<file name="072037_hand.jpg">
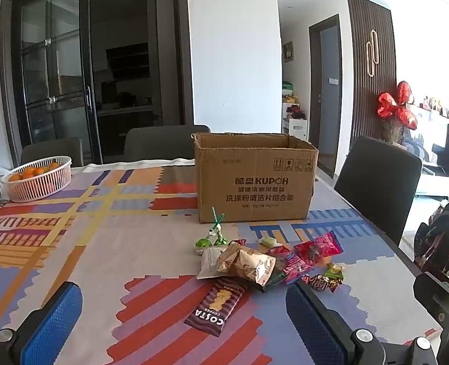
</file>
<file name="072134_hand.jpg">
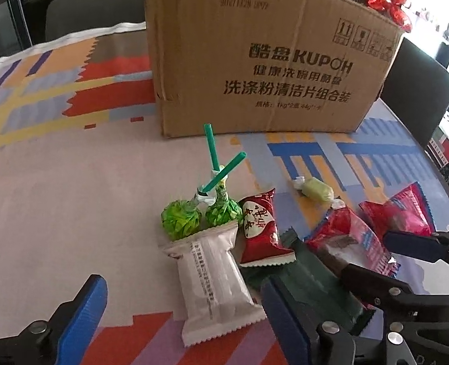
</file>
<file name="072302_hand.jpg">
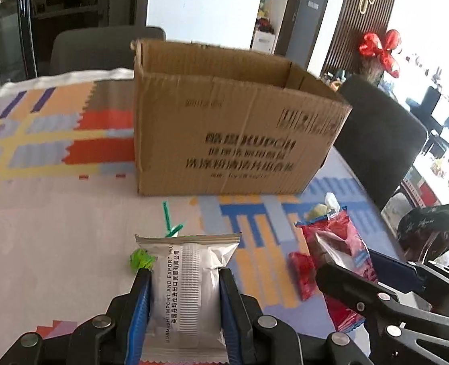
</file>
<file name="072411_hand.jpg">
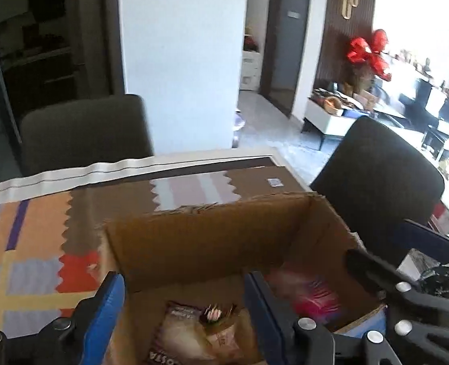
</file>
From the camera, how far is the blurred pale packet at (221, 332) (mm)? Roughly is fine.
237 mm

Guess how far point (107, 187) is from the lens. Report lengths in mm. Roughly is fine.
457 mm

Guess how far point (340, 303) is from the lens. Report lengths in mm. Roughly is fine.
229 mm

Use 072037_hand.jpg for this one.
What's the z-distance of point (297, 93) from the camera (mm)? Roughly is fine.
3975 mm

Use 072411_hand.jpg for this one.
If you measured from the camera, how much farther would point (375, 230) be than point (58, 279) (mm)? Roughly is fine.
352 mm

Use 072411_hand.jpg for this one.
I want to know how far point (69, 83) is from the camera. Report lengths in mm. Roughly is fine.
2484 mm

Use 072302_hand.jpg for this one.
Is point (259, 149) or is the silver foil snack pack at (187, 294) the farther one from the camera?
point (259, 149)

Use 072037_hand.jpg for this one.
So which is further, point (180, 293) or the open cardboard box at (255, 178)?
the open cardboard box at (255, 178)

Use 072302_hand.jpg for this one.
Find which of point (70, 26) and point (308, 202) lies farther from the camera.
point (70, 26)

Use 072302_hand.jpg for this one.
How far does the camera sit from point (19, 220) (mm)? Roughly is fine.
211 mm

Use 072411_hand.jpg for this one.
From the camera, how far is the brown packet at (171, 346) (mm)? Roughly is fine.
224 mm

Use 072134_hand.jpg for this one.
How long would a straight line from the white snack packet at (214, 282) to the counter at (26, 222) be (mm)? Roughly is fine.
156 mm

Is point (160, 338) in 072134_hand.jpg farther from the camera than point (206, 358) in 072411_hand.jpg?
nope

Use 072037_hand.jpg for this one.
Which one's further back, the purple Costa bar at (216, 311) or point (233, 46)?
point (233, 46)

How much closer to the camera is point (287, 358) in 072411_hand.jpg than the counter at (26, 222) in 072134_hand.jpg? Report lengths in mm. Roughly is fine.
86 mm

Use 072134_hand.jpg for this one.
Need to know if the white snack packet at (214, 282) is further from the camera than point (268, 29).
nope

